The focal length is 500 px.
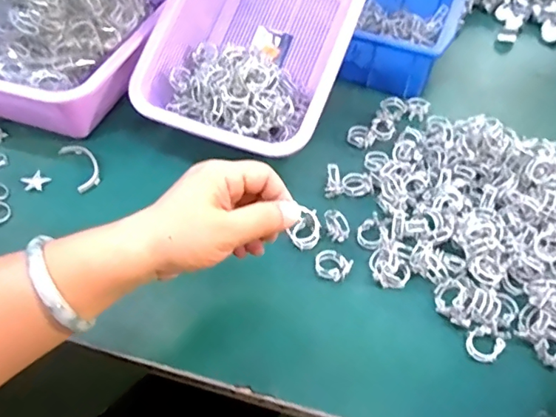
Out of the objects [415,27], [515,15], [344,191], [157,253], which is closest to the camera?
[157,253]

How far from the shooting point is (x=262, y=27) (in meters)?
0.576

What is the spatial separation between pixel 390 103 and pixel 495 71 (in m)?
0.207

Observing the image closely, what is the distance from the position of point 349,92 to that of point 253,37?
0.427 ft

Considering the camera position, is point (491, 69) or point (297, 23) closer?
point (297, 23)

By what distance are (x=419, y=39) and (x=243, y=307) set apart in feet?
1.286

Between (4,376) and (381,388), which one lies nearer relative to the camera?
(4,376)

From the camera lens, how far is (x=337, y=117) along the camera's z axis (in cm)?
57.5

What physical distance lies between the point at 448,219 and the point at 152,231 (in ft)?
0.905

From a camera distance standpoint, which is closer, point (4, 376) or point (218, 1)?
point (4, 376)

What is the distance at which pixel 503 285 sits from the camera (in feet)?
1.419

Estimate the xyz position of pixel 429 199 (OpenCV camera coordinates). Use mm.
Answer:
(145, -8, 481)

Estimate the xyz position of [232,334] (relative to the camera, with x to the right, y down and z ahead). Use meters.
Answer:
(-0.038, 0.105, 0.418)

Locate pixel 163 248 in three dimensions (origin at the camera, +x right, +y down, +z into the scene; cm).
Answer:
(-7.0, 2.5, 30.9)

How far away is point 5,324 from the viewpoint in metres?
0.305

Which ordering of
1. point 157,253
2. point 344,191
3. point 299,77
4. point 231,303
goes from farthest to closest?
point 299,77 > point 344,191 > point 231,303 > point 157,253

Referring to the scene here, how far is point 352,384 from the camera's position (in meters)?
0.394

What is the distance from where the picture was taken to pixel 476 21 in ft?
2.328

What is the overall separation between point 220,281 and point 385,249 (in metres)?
0.145

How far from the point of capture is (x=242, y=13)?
59.0 centimetres

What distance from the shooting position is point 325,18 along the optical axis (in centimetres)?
56.9

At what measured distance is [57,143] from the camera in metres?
0.515

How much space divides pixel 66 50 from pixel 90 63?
2.5 cm
